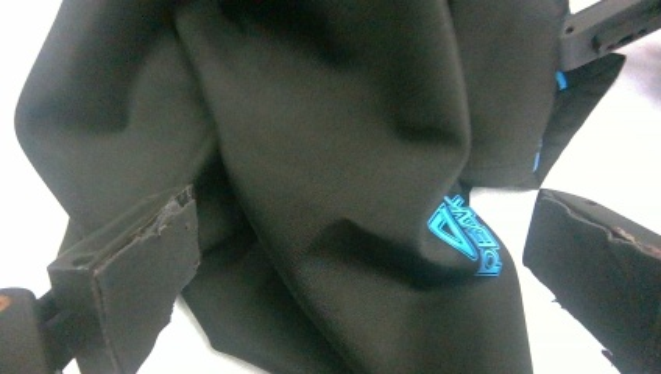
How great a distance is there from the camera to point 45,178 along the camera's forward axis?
0.306ft

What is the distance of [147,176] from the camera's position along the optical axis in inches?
4.06

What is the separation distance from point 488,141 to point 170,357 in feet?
0.456

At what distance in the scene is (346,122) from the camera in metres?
0.102

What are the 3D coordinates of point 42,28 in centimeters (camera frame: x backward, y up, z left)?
(-19.3, 9.1, 16.5)

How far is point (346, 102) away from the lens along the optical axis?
102 mm

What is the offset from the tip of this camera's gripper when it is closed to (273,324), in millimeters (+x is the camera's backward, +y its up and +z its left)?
(-2, -40, 29)

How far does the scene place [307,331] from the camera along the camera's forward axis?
0.114 meters

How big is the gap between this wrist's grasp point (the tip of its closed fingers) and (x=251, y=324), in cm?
5.4

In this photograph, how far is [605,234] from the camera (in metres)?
0.067

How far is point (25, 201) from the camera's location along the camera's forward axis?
140 millimetres

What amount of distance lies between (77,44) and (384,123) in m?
0.092

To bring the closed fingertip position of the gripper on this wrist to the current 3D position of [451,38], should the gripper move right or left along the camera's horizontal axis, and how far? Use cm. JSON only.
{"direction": "right", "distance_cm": 2.2}

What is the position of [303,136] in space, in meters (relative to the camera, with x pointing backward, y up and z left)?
(-0.103, 0.016, 0.008)

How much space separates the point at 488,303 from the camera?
0.104 metres

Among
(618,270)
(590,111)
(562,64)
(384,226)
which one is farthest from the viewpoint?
(590,111)

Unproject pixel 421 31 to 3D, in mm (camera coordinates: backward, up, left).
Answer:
(-89, 41, -24)

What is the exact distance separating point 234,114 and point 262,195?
29 millimetres

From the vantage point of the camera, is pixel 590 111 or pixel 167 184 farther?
pixel 590 111

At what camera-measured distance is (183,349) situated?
0.384ft

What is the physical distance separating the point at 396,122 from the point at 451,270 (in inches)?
1.86

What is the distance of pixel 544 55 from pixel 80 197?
15.0 cm

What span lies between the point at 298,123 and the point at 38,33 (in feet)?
0.628

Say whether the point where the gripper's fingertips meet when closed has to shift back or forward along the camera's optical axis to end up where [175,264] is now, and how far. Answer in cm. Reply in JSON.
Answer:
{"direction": "back", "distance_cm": 3.6}

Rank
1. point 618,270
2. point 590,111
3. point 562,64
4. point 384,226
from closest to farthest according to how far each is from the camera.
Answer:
point 618,270
point 384,226
point 562,64
point 590,111

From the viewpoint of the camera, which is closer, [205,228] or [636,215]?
[205,228]
